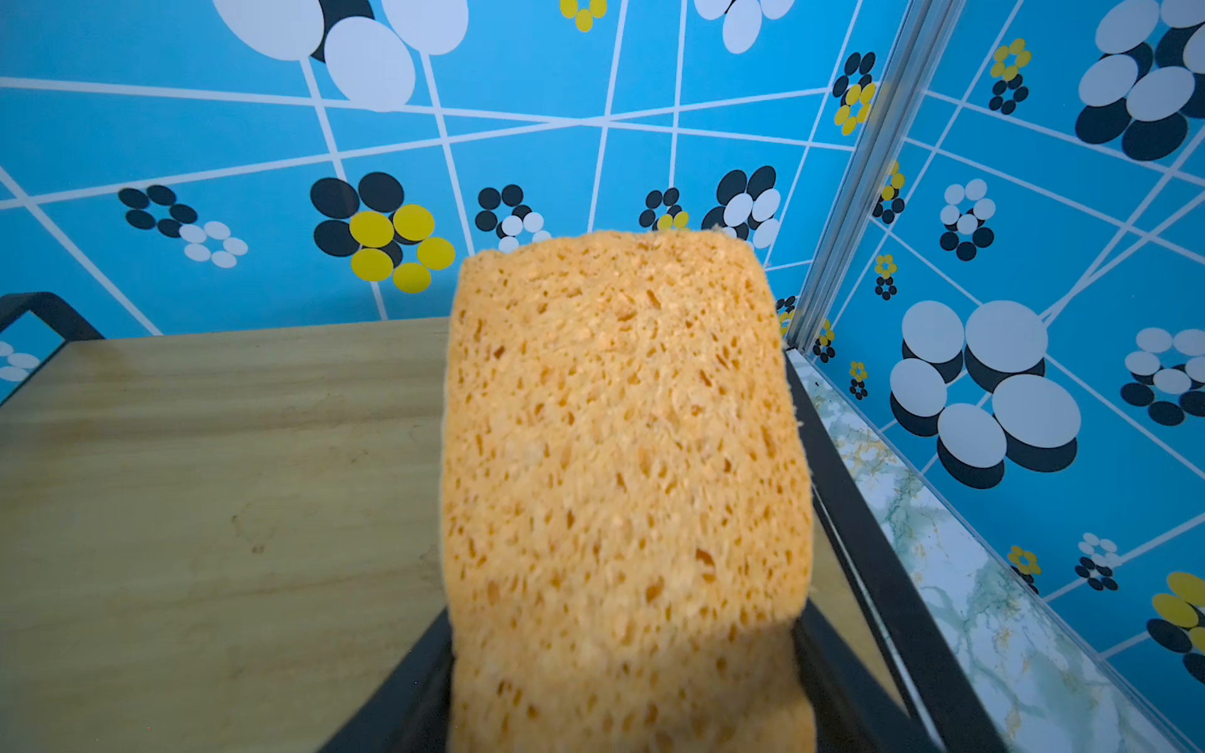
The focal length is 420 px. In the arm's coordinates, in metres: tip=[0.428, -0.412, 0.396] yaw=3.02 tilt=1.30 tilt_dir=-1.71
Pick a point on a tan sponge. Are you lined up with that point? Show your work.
Tan sponge: at (626, 456)
Going straight down, the gripper lands at: (626, 594)
Offset right in the picture ≈ -0.003 m
Offset up in the picture ≈ 0.007 m
Picture right, in the arm's axes = (cos(yaw), sin(yaw)) = (cos(3.02), sin(3.02)) = (-0.993, 0.121)
Picture up, in the arm's axes = (-sin(yaw), cos(yaw)) = (-0.121, -0.993)
Move = offset right × picture right + offset up × picture up = -0.003 × (-0.993, 0.121) + 0.007 × (-0.121, -0.993) = (0.002, -0.007) m
Target = tip + move = (0.428, -0.412) + (0.002, -0.007) = (0.430, -0.419) m
Distance to move = √(0.002² + (-0.007)²) = 0.007 m
Lined up (within 0.02 m)? 0.007 < 0.02, so yes
